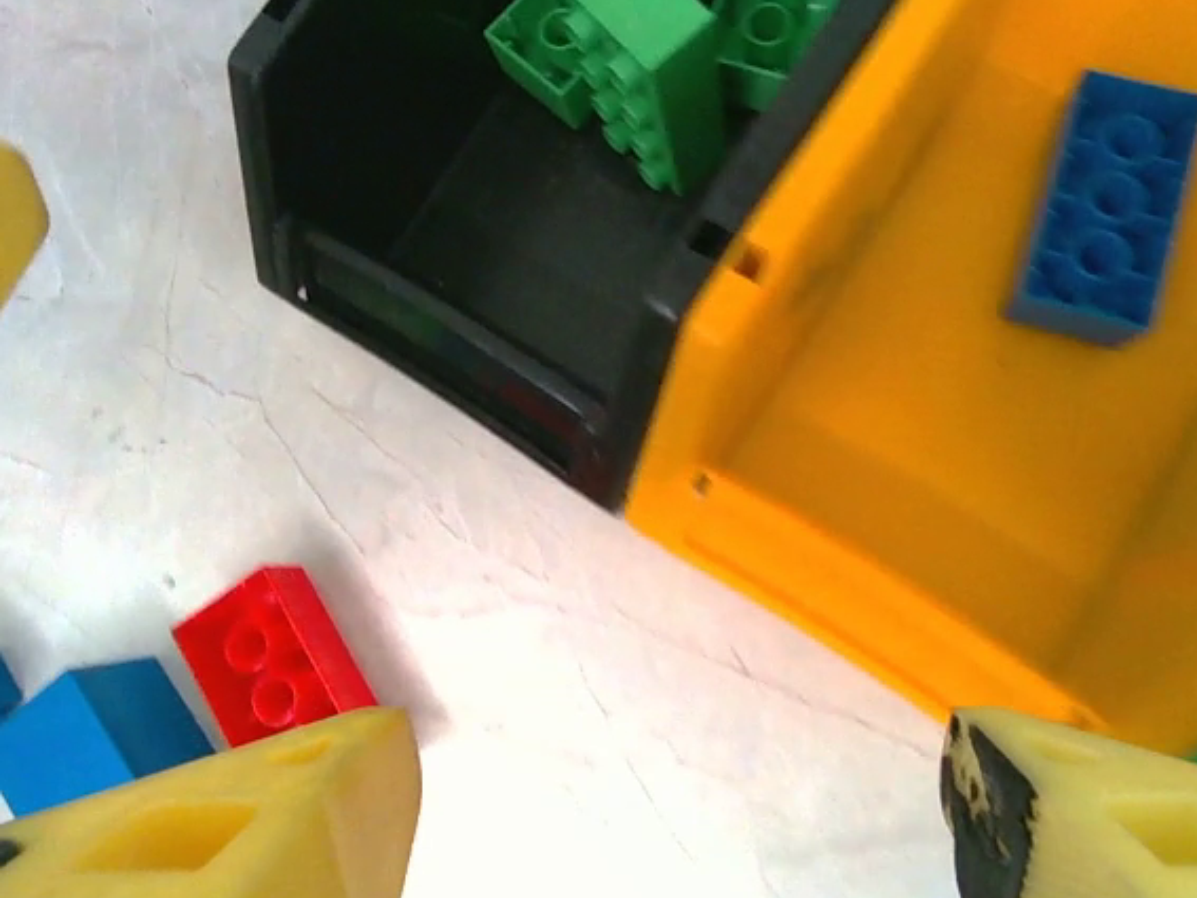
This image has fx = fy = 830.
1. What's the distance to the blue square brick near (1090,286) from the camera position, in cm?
20.2 centimeters
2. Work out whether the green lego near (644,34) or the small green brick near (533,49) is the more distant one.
The small green brick
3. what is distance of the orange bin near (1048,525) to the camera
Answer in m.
0.215 meters
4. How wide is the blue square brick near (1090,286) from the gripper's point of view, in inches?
1.2 inches
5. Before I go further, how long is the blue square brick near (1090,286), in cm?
6.6 centimeters
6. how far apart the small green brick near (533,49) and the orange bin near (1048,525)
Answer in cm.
19.4 centimeters
